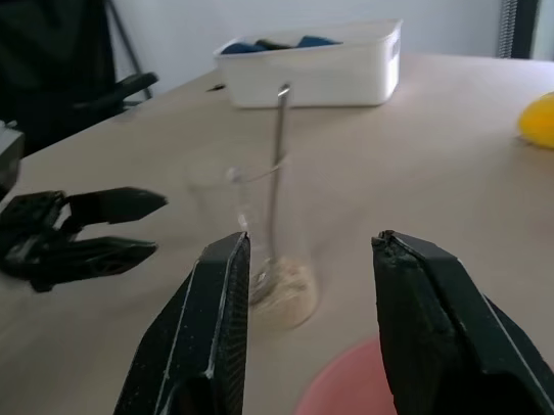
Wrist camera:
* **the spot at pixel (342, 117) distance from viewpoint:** 53.0 centimeters
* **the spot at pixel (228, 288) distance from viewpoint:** 7.1 centimeters
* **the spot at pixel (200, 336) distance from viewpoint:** 6.1 centimeters
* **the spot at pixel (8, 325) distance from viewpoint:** 33.5 centimeters
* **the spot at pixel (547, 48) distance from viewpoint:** 75.6 centimeters
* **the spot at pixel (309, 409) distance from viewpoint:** 15.9 centimeters
